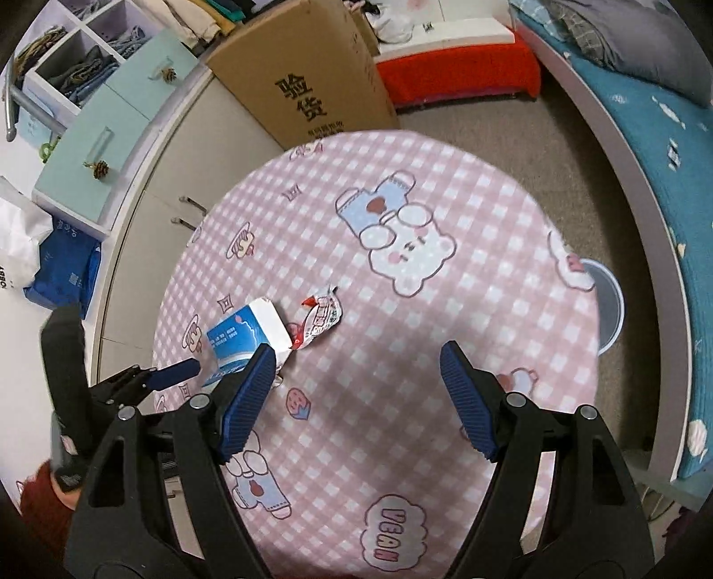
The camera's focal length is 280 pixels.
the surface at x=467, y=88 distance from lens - 1015 mm
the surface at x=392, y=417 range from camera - 195 mm
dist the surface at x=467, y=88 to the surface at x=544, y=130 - 419 mm
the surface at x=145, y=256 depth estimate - 525 mm
